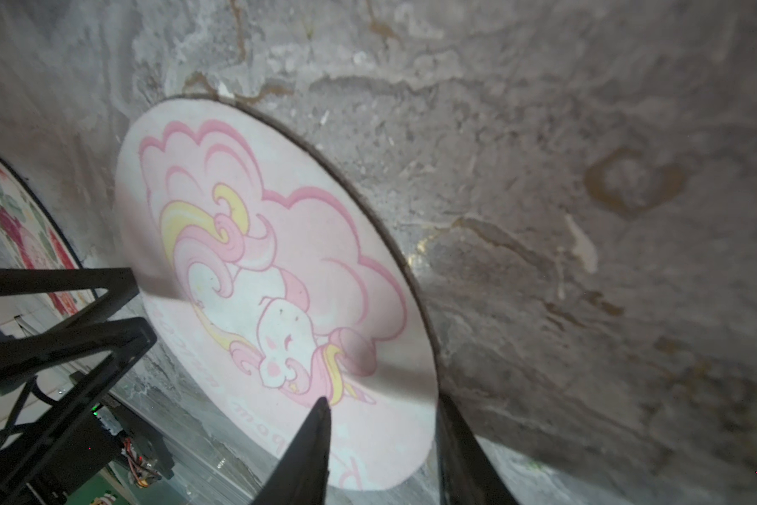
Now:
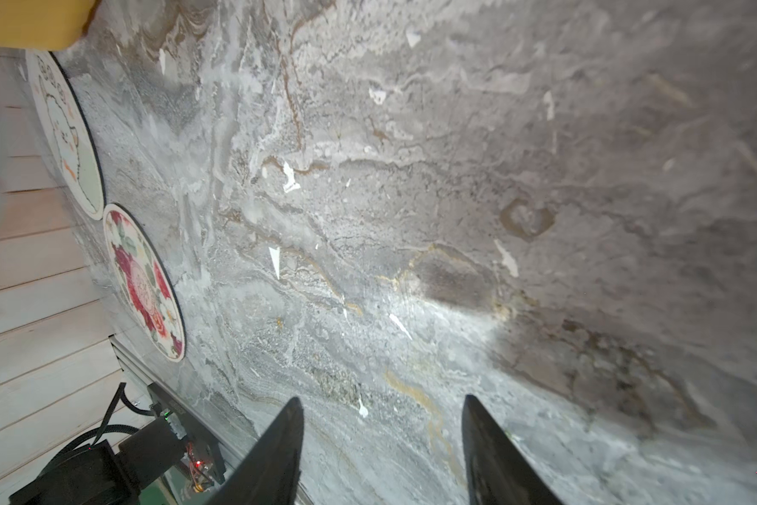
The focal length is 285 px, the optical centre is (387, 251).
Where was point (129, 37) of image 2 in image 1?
out of view
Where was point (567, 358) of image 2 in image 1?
[650, 387]
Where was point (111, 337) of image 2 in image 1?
[17, 318]
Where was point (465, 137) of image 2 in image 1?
[545, 31]
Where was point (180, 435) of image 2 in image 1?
[114, 431]
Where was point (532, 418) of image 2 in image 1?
[577, 452]
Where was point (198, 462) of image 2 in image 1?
[140, 457]
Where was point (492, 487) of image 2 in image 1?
on the gripper
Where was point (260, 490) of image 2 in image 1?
on the gripper
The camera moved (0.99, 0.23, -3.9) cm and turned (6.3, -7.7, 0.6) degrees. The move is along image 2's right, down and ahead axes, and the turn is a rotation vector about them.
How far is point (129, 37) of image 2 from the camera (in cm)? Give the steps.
Match in image 1: out of view, so can't triangulate
Estimated depth ≈ 18.5 cm
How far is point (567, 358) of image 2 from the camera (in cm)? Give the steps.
Match in image 1: (650, 387)
Lens distortion: small, but non-square pixels can throw off triangulation
Estimated depth ≈ 9.1 cm
